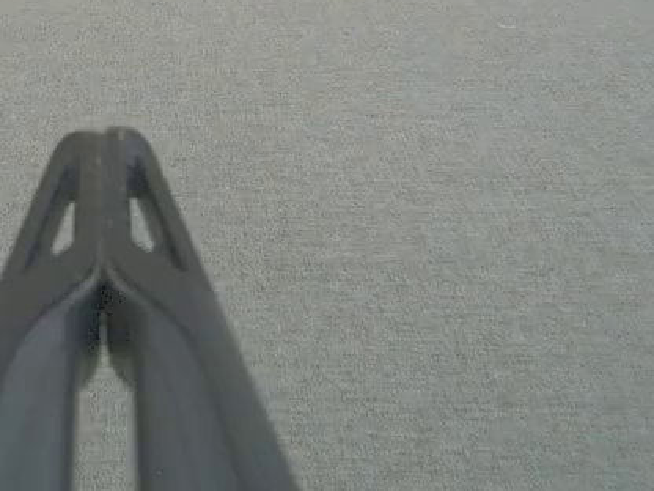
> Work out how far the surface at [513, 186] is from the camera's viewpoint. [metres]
0.320 metres
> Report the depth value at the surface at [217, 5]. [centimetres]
41.4 centimetres
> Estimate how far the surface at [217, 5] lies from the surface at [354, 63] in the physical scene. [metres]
0.094 metres
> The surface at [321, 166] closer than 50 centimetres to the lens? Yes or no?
yes
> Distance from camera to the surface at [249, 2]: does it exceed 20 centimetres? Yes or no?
yes
